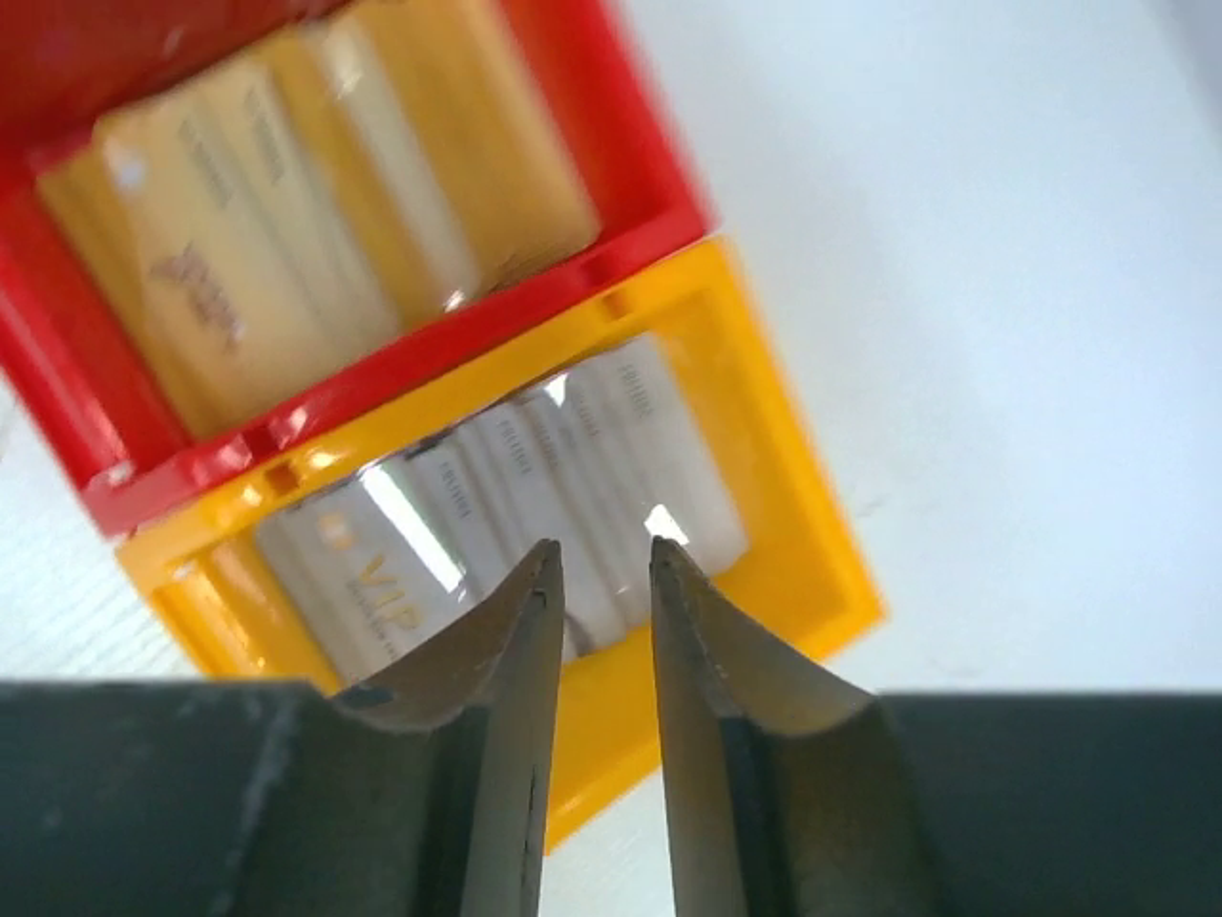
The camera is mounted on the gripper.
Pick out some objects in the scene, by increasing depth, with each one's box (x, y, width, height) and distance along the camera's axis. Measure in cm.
red plastic bin: [0, 0, 708, 535]; 18.9 cm
yellow plastic bin: [116, 239, 764, 605]; 19.4 cm

